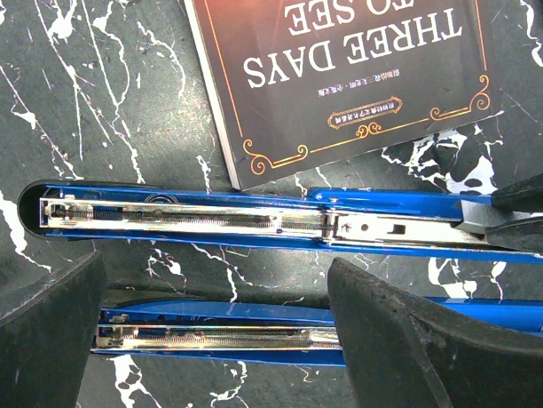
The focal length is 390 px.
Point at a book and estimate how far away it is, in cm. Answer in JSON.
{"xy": [341, 77], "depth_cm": 18.4}
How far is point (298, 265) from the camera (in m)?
0.209
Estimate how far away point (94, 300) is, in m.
0.138
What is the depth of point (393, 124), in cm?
19.0
